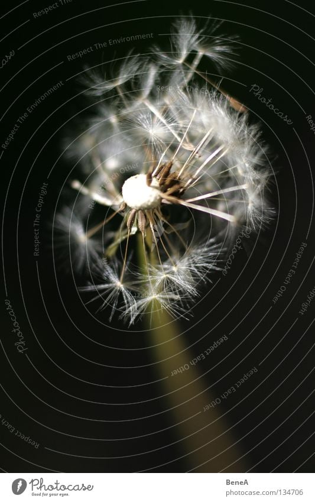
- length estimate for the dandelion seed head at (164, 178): 0.047 m
